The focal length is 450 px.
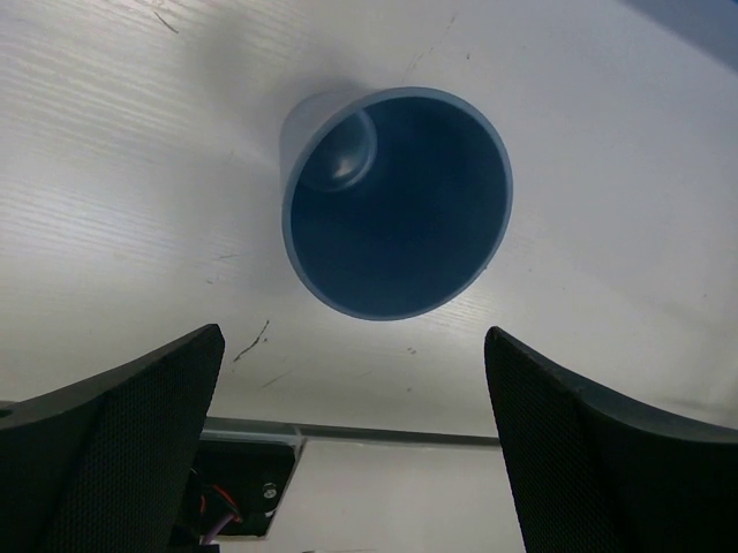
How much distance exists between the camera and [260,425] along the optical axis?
354 mm

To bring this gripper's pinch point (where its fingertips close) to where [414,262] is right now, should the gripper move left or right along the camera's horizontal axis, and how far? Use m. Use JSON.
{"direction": "right", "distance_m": 0.028}

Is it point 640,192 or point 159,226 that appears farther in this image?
point 640,192

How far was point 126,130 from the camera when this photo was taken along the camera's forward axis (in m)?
0.237

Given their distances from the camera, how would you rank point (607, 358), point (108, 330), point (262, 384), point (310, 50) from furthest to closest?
1. point (607, 358)
2. point (262, 384)
3. point (108, 330)
4. point (310, 50)

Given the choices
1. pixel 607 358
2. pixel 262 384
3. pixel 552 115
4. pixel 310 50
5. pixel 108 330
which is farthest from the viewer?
pixel 607 358

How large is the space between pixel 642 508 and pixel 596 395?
28mm

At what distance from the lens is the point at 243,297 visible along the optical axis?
11.81 inches

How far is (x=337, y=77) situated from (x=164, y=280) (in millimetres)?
160

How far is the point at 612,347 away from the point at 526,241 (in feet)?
0.567

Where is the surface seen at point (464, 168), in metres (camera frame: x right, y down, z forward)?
(0.041, -0.048, 0.195)

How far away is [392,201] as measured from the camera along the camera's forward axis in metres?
0.265

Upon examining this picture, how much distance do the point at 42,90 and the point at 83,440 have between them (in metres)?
0.217

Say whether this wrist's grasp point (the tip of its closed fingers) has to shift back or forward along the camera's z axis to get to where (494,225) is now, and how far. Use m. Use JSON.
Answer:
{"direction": "forward", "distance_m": 0.032}

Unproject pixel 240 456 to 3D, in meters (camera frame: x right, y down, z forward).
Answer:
(-0.101, 0.138, 0.354)

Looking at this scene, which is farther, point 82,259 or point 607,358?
point 607,358

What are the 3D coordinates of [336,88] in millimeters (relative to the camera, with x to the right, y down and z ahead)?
(-19, -110, 257)

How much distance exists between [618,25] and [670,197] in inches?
5.99

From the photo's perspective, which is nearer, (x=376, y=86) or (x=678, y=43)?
(x=376, y=86)

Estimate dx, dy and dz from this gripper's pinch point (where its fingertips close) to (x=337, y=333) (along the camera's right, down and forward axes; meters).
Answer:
(-0.017, 0.022, 0.185)

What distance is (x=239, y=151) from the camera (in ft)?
0.846

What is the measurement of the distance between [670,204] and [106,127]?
16.19 inches

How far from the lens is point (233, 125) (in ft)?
0.822

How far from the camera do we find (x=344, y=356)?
1.134 feet

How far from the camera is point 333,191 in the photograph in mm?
284

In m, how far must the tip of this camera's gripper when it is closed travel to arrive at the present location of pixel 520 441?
0.063

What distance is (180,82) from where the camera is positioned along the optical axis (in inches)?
9.21
